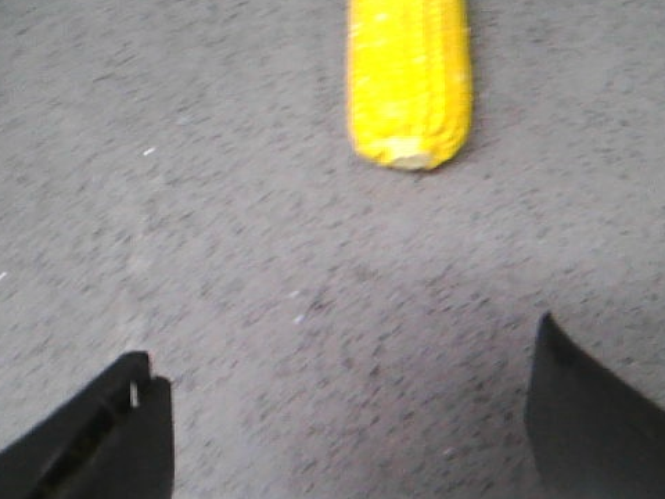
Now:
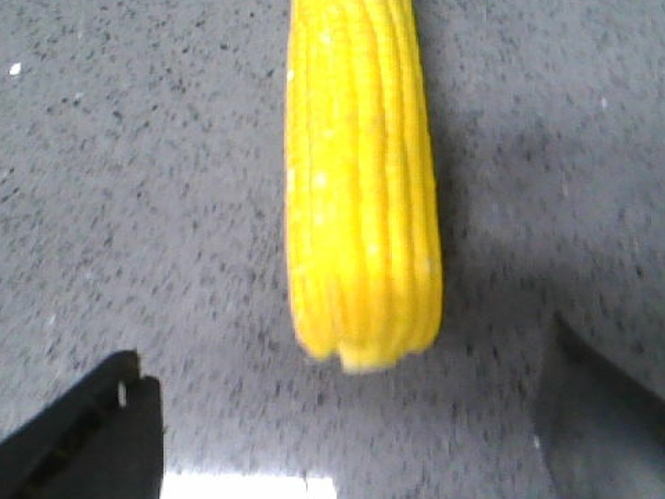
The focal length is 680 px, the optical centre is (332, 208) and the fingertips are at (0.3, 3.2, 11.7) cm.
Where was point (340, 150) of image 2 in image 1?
out of view
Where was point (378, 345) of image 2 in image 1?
[419, 135]
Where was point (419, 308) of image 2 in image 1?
[452, 107]
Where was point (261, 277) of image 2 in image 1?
[321, 123]
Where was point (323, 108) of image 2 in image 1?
out of view
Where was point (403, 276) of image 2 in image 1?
[441, 80]
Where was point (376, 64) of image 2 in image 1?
out of view
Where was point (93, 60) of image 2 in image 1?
out of view
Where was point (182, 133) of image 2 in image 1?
[264, 21]
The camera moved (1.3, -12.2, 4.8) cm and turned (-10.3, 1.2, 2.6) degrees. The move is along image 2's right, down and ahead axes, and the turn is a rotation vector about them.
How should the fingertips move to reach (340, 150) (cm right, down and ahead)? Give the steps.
Match in image 1: out of view, so can't triangulate
Depth by eye ≈ 22.0 cm
Right of the camera = (x - centre x) * depth / focal length = (340 - 332) * 22.0 / 680 = 0.3 cm
Down from the camera = (y - centre y) * depth / focal length = (150 - 208) * 22.0 / 680 = -1.9 cm
Offset = (right, down, depth) - fingertips = (0.3, -1.9, 22.0) - (0.3, 3.2, 11.7) = (0.0, -5.1, 10.3) cm
If I closed now, would that point be between the fingertips? no
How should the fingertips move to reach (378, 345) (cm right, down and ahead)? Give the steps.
Match in image 1: (419, 135)
Lens distortion: small
With the camera's turn undone = (419, 135) rotated by (10.3, -1.2, -2.6) degrees = (401, 4)
Shift in y = 4 - 345 = -341 px
Pixels from centre = 4 - 208 = -204 px
Depth = (focal length * move down - pixels from centre * move ahead) / shift = (680 * (-12.2) - (-204) * 4.8) / (-341) = (-8296 - (-979.2)) / (-341) = -7316.8 / (-341) = 21.5 cm
Right of the camera = (x - centre x) * depth / focal length = (378 - 332) * 21.5 / 680 = 1.5 cm
Down from the camera = (y - centre y) * depth / focal length = (345 - 208) * 21.5 / 680 = 4.3 cm
Offset = (right, down, depth) - fingertips = (1.5, 4.3, 21.5) - (0.3, 3.2, 11.7) = (1.2, 1.1, 9.8) cm
If I closed now, would that point be between the fingertips? no
